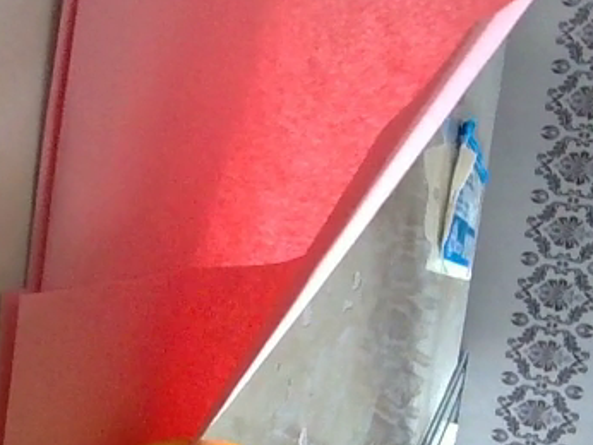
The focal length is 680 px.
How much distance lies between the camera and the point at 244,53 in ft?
0.290

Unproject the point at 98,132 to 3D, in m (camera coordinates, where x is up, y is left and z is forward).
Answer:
(0.010, 0.022, 0.074)

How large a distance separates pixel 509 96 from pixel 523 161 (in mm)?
62

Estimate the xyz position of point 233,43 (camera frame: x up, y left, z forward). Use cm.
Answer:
(2.3, 0.8, 8.7)

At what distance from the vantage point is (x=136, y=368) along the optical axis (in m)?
0.082

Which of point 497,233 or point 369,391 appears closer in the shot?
point 369,391

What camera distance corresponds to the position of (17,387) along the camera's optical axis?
6.9 cm

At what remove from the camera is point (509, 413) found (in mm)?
696

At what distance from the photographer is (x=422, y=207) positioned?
31.9cm

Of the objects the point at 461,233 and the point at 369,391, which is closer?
the point at 369,391

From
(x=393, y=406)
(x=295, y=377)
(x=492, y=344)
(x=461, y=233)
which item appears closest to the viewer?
(x=295, y=377)

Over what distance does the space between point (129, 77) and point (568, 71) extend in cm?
64.5

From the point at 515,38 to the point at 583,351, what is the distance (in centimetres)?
29.8

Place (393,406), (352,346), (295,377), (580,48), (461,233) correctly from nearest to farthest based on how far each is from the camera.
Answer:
(295,377)
(352,346)
(393,406)
(461,233)
(580,48)

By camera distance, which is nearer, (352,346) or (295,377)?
(295,377)

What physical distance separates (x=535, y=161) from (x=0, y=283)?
0.653m

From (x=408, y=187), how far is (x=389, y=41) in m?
0.179

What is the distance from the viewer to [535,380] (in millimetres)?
686

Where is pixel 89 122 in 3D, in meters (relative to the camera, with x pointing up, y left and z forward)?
(0.011, 0.023, 0.073)

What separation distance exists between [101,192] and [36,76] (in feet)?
0.049

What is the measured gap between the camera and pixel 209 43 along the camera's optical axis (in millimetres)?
84

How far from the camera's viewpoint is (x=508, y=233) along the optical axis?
681 mm

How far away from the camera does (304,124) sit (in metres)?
0.098
